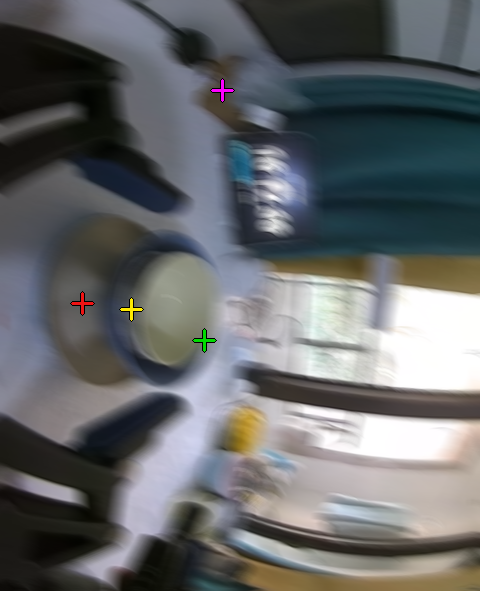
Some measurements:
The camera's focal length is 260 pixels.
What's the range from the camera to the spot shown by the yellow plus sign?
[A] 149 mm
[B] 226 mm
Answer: B
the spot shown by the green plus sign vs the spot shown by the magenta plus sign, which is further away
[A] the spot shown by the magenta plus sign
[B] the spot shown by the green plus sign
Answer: A
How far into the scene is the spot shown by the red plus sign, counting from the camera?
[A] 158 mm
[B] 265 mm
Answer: B
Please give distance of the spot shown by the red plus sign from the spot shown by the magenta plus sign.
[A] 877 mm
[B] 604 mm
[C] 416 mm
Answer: C
